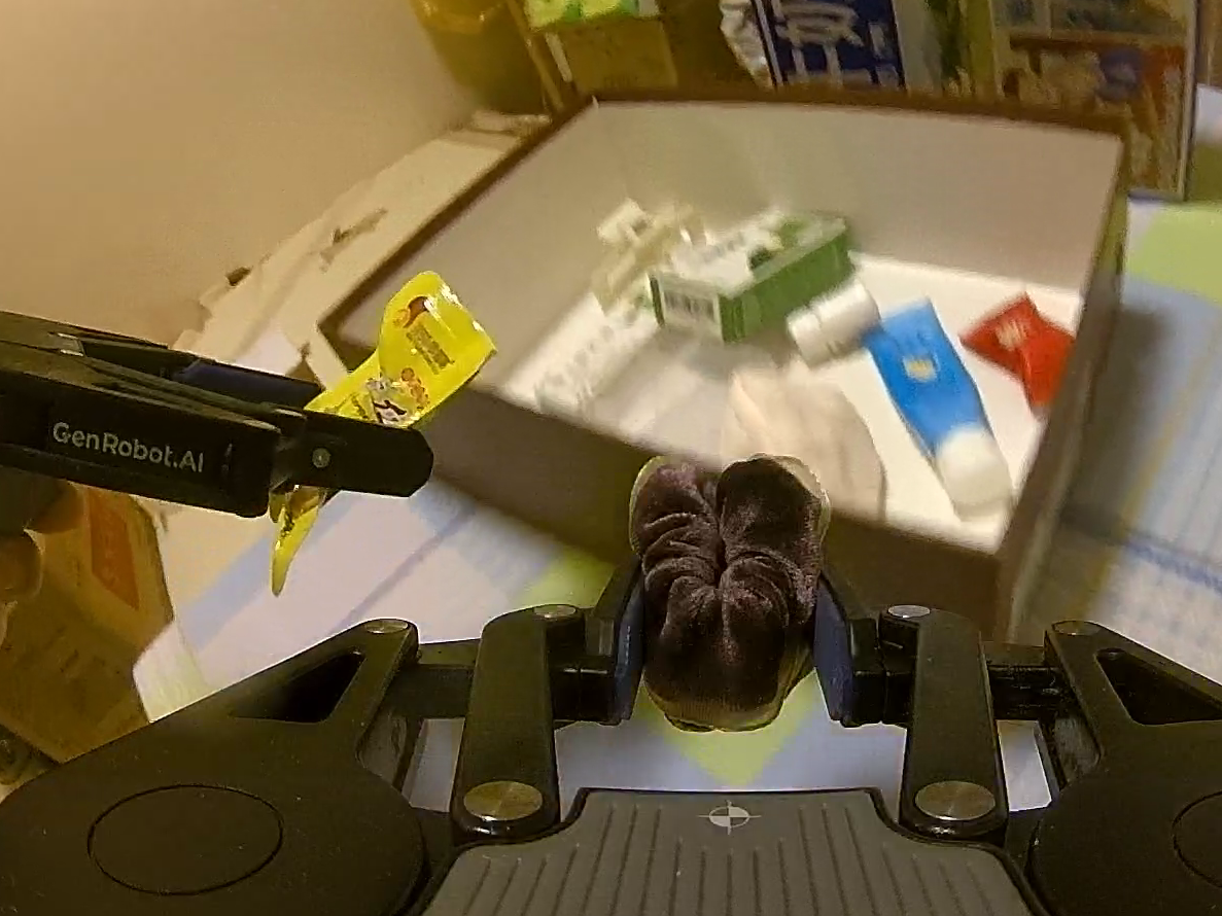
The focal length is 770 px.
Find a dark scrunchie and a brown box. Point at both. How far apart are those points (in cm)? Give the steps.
Dark scrunchie: at (727, 548), depth ~ 13.1 cm
Brown box: at (938, 185), depth ~ 39.8 cm
Offset across the image ~ 17.9 cm
Depth offset = 39.8 - 13.1 = 26.7 cm
Distance = sqrt(offset across the image**2 + depth offset**2) = sqrt(17.9**2 + 26.7**2) = 32.1 cm
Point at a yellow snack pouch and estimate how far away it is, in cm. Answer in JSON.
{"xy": [429, 348], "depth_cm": 23.3}
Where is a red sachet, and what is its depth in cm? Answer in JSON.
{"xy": [1018, 339], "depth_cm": 35.8}
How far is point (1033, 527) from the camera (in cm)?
22.7
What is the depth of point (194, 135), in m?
1.26
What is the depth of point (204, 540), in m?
0.87
